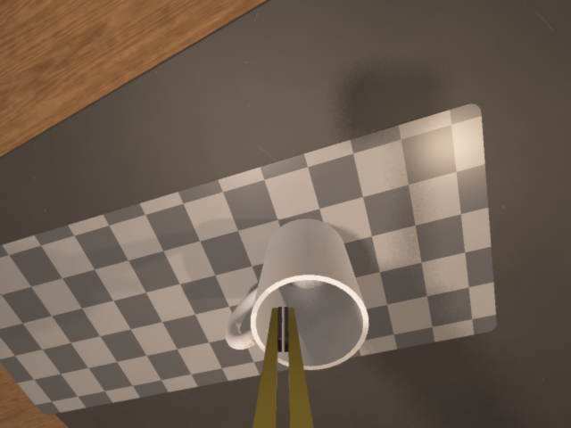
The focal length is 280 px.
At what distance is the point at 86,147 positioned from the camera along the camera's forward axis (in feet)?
0.714

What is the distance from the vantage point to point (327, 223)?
0.228 m

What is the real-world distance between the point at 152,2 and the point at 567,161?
1.203m

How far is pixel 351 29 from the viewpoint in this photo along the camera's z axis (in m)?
0.183

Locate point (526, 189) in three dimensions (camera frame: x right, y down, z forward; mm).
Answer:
(184, -19, 212)

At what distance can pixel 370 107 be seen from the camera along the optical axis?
198 mm

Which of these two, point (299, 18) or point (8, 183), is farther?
point (8, 183)

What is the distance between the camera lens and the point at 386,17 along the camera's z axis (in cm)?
17.9

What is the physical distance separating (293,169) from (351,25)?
4.01 inches

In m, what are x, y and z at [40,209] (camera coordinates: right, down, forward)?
(-0.209, -0.003, 0.238)

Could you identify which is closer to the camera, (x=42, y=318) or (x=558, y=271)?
(x=558, y=271)

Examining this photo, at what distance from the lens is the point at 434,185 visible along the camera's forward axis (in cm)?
21.3

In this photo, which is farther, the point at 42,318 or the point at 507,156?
the point at 42,318

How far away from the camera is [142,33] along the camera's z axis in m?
0.978

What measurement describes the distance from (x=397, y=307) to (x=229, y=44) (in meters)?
0.252

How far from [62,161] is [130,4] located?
1051 mm

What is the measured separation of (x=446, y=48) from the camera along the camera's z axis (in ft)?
0.602
